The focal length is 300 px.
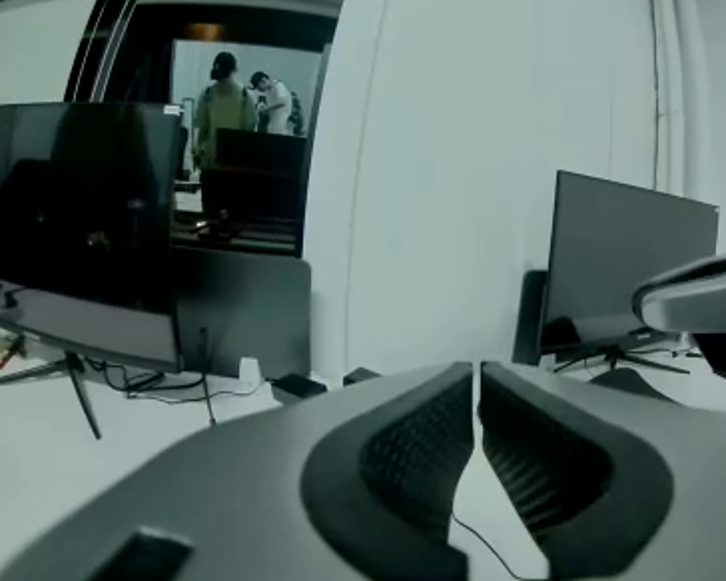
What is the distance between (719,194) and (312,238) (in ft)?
4.46

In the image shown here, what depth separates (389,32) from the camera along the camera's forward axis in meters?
0.54

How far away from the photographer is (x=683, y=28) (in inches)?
16.44

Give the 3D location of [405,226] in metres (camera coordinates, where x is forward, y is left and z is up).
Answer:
(0.662, -0.091, 0.141)

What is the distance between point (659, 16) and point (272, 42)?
55.97 inches

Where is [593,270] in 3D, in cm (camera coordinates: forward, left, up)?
(48.4, -45.0, 2.0)

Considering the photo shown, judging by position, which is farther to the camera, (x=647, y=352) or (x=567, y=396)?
(x=647, y=352)

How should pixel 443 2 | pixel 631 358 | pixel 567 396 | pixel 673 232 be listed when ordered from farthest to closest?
pixel 631 358
pixel 443 2
pixel 673 232
pixel 567 396

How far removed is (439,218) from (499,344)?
37.3 cm

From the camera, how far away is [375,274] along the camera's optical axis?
0.69m

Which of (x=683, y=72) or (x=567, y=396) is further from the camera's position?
(x=683, y=72)

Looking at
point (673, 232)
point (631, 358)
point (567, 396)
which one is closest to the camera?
point (567, 396)

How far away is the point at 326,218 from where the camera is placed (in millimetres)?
639

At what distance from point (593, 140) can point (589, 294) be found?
504 mm

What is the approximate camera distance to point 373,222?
658 mm

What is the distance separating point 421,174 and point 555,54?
54.9 cm

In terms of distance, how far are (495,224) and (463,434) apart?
2.184 feet

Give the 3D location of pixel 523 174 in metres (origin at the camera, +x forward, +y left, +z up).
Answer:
(0.637, -0.392, 0.285)

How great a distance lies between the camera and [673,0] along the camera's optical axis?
0.39 metres

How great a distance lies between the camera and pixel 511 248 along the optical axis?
2.244 ft

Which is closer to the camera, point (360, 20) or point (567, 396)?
point (567, 396)

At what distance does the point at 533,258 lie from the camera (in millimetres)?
694

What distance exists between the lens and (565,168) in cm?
63.5
